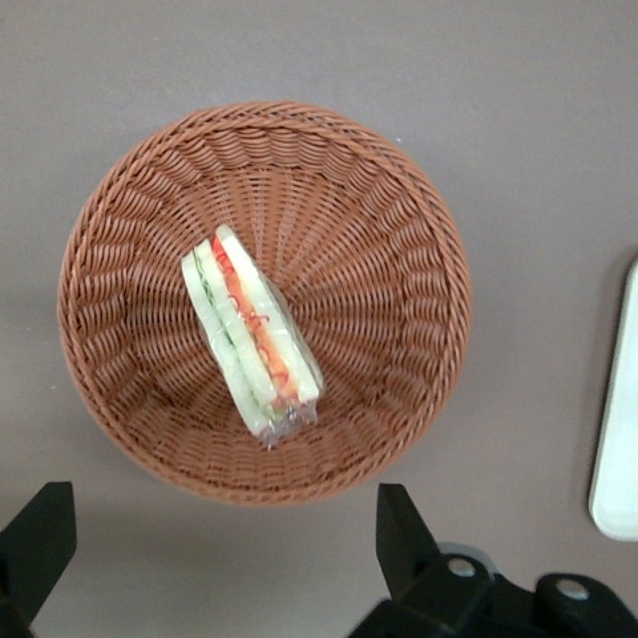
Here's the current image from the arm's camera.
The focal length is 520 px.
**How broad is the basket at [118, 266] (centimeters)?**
Best guess: 28.9 cm.

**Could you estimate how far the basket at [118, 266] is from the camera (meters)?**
Somewhere near 0.387 m.

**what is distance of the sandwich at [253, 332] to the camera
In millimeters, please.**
Its depth is about 324 mm.

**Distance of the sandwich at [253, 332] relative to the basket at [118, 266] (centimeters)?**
approx 13.0 cm

